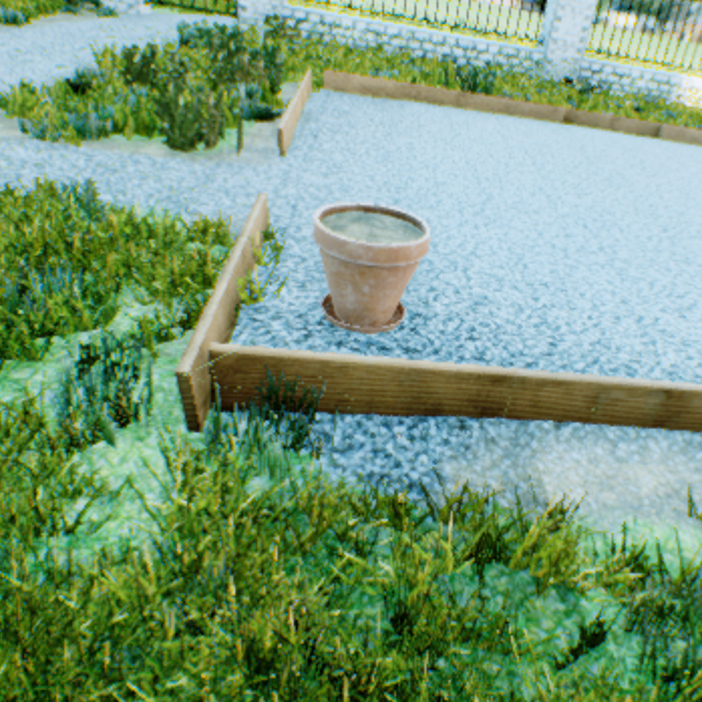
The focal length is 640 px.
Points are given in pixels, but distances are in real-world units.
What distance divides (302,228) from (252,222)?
526mm

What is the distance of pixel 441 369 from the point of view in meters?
2.38

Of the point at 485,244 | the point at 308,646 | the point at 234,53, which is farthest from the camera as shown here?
the point at 234,53

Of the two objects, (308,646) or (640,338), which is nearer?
(308,646)

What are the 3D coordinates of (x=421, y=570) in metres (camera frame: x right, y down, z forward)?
(0.23, 0.66, 1.97)

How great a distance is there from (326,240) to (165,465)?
3.31ft

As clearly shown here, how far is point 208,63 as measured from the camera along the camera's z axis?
809 cm

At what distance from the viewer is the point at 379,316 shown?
2783mm

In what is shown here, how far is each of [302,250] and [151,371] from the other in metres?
1.40

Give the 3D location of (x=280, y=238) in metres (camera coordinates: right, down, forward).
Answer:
(-0.38, -0.66, 3.85)

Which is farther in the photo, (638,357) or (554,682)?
(638,357)

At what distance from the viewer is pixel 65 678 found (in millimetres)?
1521

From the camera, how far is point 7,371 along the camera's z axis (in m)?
2.69

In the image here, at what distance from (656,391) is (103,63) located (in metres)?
7.10

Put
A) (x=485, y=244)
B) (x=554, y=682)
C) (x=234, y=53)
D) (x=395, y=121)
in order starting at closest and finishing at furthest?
(x=554, y=682) < (x=485, y=244) < (x=395, y=121) < (x=234, y=53)

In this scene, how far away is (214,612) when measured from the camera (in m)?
1.68

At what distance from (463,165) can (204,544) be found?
4.33 metres

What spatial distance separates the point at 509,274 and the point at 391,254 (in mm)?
1195

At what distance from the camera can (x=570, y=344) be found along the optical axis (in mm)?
2925

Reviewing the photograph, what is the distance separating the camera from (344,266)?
102 inches

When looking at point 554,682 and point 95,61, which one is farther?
point 95,61

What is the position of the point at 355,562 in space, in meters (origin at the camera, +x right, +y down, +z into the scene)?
(0.03, 0.60, 1.87)

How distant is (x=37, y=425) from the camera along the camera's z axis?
7.47 ft
